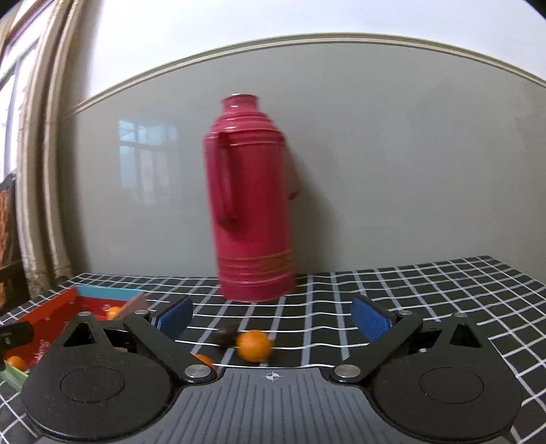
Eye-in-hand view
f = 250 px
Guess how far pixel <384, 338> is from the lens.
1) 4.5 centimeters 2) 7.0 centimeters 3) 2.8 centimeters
2
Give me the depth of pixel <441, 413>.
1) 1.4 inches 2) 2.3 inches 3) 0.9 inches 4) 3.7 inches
1
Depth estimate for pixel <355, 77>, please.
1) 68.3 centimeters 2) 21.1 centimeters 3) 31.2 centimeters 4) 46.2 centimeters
4
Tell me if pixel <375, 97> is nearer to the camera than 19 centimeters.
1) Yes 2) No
2
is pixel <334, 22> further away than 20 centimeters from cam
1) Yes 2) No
1
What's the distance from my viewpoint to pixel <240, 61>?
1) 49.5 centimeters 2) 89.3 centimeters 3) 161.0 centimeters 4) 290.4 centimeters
1
